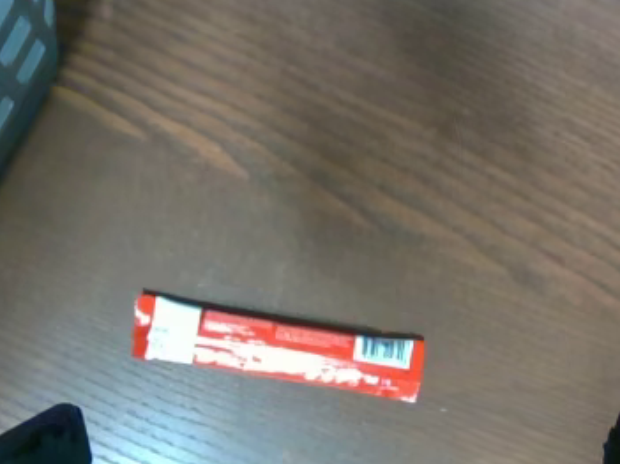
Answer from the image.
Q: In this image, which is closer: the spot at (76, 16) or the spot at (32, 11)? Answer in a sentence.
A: Between the spot at (76, 16) and the spot at (32, 11), the lens is nearest to the spot at (32, 11).
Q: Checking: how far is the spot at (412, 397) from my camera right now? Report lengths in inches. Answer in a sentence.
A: The distance from the camera to the spot at (412, 397) is 12.5 in.
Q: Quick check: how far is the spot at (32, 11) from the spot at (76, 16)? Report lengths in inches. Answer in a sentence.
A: The straight-line distance between the spot at (32, 11) and the spot at (76, 16) is 2.9 in.
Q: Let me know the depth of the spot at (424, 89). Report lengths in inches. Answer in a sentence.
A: The spot at (424, 89) appears at a camera distance of 13.6 in.
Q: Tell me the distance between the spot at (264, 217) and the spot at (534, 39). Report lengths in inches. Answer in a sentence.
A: From the spot at (264, 217) to the spot at (534, 39) it is 8.0 in.
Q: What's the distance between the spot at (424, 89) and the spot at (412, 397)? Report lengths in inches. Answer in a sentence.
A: Measured in 3D, the distance from the spot at (424, 89) to the spot at (412, 397) is 7.2 in.
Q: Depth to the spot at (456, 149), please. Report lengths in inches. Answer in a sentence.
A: The spot at (456, 149) has a depth from the camera of 13.4 in.
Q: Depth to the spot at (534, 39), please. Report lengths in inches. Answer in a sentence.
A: The spot at (534, 39) lies at roughly 13.9 in from the camera.
